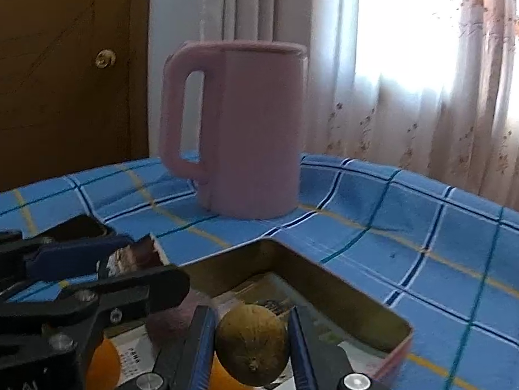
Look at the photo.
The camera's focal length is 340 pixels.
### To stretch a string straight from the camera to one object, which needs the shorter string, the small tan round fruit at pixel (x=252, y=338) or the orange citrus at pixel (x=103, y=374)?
the small tan round fruit

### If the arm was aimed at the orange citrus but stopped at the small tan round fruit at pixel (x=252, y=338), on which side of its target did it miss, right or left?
right

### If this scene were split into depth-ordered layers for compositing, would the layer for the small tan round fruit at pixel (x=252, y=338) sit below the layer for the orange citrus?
no

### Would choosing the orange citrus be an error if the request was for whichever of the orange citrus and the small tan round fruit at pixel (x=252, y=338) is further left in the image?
no

